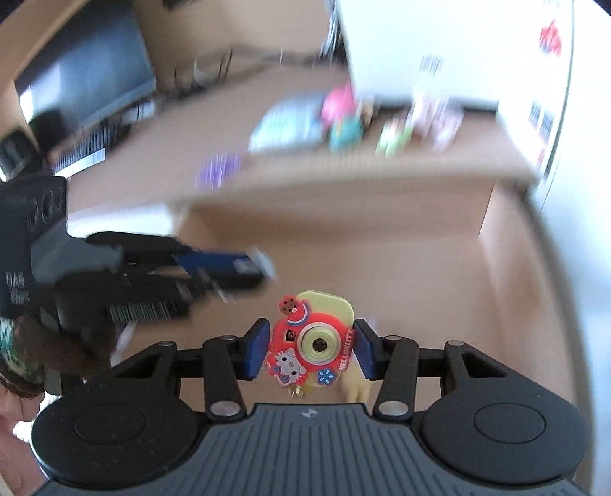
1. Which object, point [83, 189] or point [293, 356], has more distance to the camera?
Of point [83, 189] and point [293, 356], the one farther from the camera is point [83, 189].
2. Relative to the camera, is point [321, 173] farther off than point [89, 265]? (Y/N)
Y
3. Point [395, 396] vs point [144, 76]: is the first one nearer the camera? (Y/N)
Y
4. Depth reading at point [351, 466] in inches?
The camera sees point [351, 466] at a depth of 1.7 inches.
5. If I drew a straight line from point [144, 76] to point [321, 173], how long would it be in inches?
Measured point to point, point [144, 76] and point [321, 173] are 26.3 inches apart.
